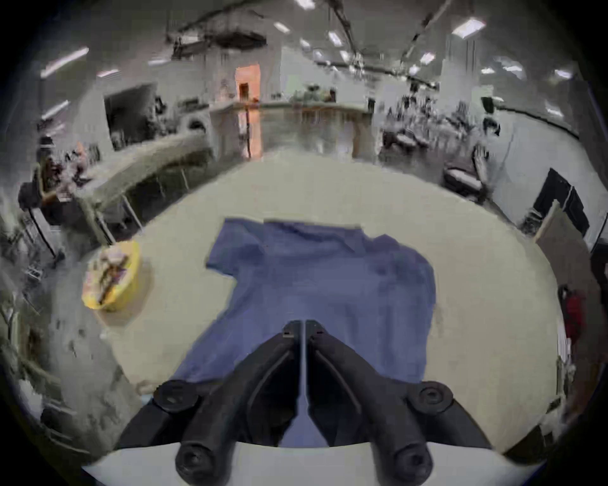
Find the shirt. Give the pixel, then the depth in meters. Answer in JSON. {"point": [315, 289], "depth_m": 0.319}
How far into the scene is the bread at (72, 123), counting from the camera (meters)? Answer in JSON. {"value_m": null}
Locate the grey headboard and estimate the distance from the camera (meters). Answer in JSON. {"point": null, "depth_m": null}
